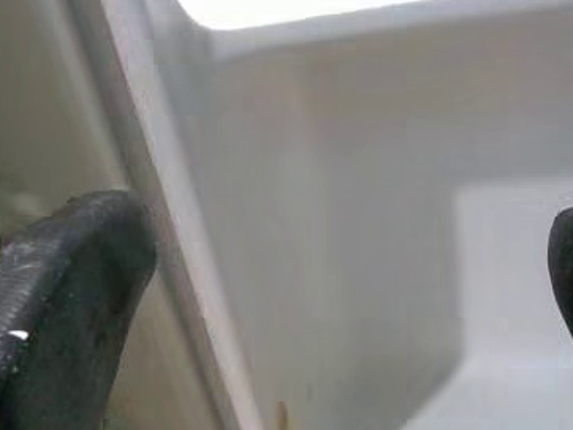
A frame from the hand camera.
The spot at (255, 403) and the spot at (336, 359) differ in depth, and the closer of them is the spot at (255, 403).
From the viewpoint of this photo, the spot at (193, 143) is 17 centimetres away.
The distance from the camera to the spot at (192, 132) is 17 centimetres.
